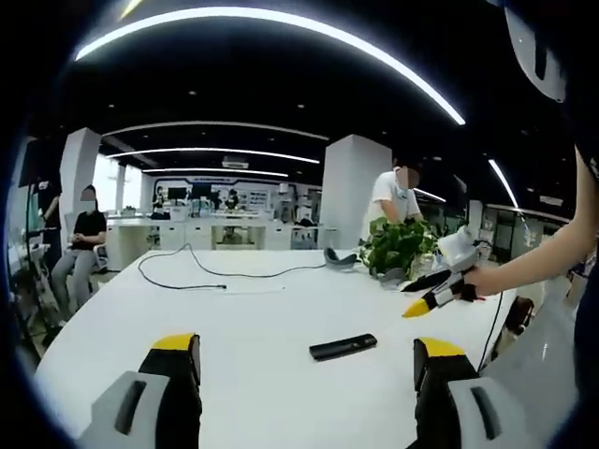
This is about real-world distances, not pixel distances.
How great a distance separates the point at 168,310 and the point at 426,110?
126.86 inches

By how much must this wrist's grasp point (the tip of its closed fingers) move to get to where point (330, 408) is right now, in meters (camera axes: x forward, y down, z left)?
(0.089, 0.195, -0.032)

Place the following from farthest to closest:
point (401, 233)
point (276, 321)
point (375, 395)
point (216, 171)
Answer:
point (216, 171) > point (401, 233) > point (276, 321) > point (375, 395)

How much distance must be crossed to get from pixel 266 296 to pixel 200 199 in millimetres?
5481

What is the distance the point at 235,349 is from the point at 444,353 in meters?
0.37

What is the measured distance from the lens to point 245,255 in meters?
1.02

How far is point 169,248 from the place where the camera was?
2.23m

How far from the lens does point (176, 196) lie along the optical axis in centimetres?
438.9

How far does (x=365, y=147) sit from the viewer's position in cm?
304.1

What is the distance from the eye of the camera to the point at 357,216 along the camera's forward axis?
3197 mm

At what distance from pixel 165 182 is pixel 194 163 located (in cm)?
122.0

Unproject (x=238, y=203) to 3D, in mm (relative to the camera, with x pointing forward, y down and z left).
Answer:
(5460, -1122, 2131)

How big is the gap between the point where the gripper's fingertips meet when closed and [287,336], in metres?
0.32

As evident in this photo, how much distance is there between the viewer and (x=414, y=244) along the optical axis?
0.77 m

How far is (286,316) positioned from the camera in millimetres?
479

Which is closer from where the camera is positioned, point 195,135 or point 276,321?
point 276,321

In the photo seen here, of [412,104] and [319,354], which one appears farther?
[412,104]

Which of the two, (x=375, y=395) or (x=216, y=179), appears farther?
(x=216, y=179)

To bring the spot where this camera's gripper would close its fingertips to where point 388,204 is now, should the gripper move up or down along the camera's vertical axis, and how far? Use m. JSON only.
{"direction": "up", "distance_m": 0.354}

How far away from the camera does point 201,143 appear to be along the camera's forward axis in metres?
3.94

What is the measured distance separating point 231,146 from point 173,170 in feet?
8.13

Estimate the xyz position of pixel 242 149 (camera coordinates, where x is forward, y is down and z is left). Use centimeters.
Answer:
(453.6, -241.0, 177.0)

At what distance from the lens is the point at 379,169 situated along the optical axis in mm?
3212

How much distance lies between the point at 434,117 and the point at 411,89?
693 mm

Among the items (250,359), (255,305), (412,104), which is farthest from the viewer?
(412,104)

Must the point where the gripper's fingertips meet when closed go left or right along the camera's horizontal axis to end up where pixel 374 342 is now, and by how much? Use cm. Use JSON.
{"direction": "right", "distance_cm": 14.0}

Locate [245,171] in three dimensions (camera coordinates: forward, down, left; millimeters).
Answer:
(5492, -2118, 1970)
